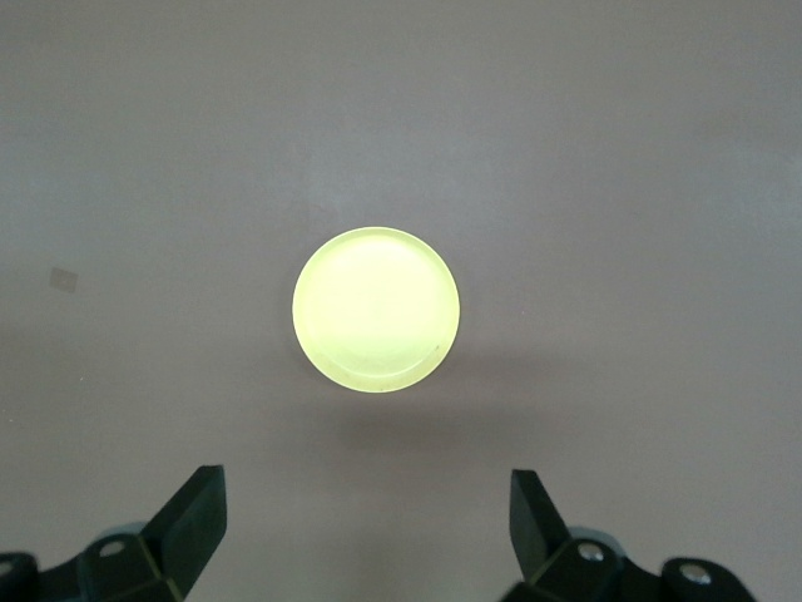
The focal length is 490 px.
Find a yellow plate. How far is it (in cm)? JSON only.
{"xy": [377, 309], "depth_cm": 55.6}
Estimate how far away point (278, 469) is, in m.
0.57
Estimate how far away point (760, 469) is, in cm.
57.7
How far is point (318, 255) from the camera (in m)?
0.54
